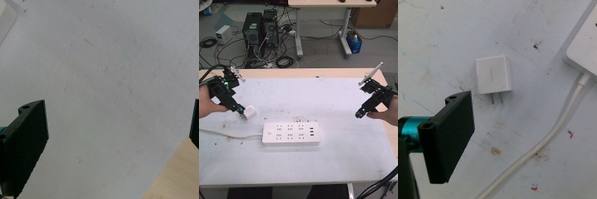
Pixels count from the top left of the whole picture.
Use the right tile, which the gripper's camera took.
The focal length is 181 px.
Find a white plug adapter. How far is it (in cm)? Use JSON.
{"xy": [494, 75], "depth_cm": 24.2}
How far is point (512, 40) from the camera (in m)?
0.263
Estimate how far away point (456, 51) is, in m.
0.269
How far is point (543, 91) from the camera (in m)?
0.260
